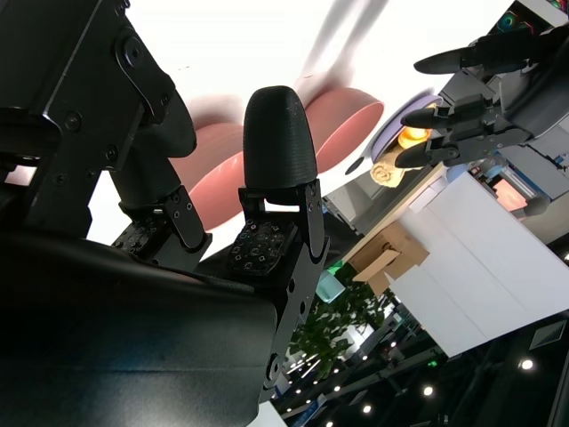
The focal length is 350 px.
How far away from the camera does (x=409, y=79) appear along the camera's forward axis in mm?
580

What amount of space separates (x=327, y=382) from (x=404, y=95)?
4.542 m

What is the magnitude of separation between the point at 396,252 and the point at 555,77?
196.6cm

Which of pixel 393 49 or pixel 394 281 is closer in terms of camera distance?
pixel 393 49

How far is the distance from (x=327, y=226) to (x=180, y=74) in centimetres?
99.7

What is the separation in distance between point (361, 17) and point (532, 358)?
12.806 feet

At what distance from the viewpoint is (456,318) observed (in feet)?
7.302

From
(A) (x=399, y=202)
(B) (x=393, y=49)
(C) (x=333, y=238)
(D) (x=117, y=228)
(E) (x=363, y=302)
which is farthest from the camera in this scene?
(E) (x=363, y=302)

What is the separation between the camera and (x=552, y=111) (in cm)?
26.9

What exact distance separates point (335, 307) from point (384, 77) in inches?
151.11

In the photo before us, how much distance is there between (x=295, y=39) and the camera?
12.54 inches

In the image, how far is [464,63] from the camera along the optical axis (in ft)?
0.954

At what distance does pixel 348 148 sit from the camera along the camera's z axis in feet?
1.659

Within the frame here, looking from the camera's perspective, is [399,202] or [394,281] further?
[394,281]

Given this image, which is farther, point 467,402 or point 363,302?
point 363,302

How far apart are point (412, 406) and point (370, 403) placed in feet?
2.101

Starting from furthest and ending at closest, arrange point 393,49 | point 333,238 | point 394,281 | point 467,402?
point 467,402 > point 394,281 > point 333,238 > point 393,49

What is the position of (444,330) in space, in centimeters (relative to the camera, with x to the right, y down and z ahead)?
(104.4, 75.8, 230.4)

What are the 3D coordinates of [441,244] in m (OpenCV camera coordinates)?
(0.933, 0.171, 2.114)

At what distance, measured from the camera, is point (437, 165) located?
66.07 inches

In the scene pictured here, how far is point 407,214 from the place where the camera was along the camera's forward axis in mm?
2180

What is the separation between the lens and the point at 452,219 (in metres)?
2.031

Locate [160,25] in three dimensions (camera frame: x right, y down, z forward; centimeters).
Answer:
(-7.9, -11.9, 21.7)
